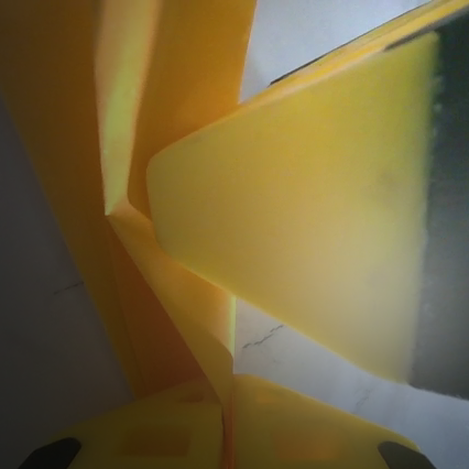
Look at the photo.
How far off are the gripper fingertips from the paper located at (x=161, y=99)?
6.3cm
